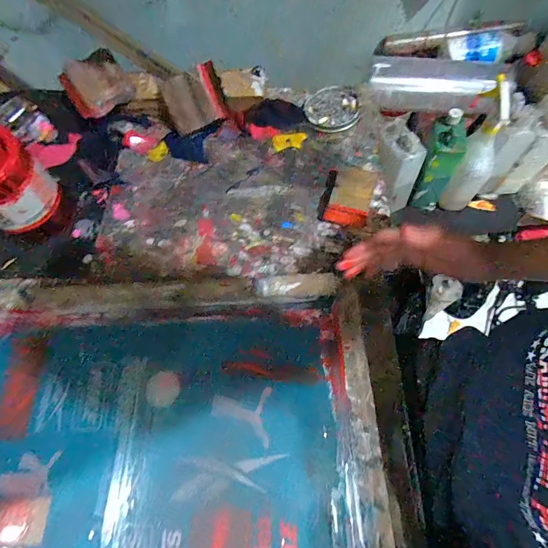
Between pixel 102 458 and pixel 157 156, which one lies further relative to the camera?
pixel 157 156

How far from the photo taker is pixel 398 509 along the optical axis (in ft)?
1.21

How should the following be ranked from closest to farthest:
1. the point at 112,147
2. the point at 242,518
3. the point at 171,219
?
the point at 242,518
the point at 171,219
the point at 112,147

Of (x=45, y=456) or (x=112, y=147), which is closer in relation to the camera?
(x=45, y=456)

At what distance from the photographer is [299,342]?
1.431 feet

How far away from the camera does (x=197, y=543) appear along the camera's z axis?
0.36m

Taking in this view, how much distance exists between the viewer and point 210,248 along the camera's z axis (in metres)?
0.50

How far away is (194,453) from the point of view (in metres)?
0.39

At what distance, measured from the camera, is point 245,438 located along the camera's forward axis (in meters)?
0.40

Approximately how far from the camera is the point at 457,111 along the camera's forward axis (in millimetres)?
664

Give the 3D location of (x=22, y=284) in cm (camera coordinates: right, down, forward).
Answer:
(-35.9, 1.5, 47.8)

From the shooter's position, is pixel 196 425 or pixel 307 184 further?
pixel 307 184

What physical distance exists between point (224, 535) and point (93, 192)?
51.9 centimetres

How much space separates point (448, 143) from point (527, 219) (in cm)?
33.9

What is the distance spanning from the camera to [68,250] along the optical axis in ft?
1.67

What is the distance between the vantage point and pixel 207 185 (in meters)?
0.55

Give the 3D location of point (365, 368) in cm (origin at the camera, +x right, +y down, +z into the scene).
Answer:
(10.8, 11.0, 39.3)

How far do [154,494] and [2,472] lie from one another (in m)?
0.18

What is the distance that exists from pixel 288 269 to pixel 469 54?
0.74 m

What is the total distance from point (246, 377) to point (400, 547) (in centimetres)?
23.5

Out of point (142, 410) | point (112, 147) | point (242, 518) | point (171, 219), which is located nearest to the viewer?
point (242, 518)

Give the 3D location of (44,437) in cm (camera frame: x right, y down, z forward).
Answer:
(-27.8, 19.9, 40.7)

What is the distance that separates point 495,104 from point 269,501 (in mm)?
814
